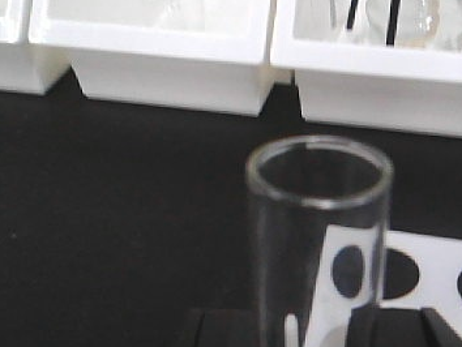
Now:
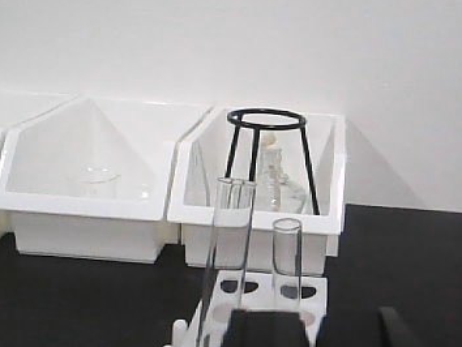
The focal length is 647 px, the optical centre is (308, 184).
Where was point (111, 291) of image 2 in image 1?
[200, 166]
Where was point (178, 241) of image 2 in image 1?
[290, 81]
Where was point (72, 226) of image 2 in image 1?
[144, 66]
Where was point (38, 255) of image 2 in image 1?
[109, 100]
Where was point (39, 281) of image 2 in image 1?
[108, 146]
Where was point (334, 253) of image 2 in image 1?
out of view
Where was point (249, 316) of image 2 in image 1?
on the gripper
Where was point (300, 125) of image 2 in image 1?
out of view
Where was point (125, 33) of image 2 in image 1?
out of view
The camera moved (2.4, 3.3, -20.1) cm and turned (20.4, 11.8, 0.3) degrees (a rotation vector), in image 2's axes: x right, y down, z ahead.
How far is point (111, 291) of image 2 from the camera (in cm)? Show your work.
Match in image 1: (200, 166)
Lens distortion: small
With the camera's turn undone = (200, 166) rotated by (-20.4, -11.8, -0.3) degrees = (44, 413)
Disparity in y = 413 - 291 = 122 px
Pixels from centre = 413 - 184 = 229 px
Depth = (focal length × move down - pixels from centre × move ahead) / disparity = (647 × 3.3 - 229 × (-20.1)) / 122 = (2135.1 - (-4602.9)) / 122 = 6738 / 122 = 55.2 cm
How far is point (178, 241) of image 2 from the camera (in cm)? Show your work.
Match in image 1: (290, 81)
Lens distortion: small
With the camera's turn undone = (290, 81) rotated by (-20.4, -11.8, -0.3) degrees = (152, 316)
Disparity in y = 316 - 241 = 75 px
Pixels from centre = 316 - 184 = 132 px
Depth = (focal length × move down - pixels from centre × move ahead) / disparity = (647 × 3.3 - 132 × (-20.1)) / 75 = (2135.1 - (-2653.2)) / 75 = 4788.3 / 75 = 63.8 cm
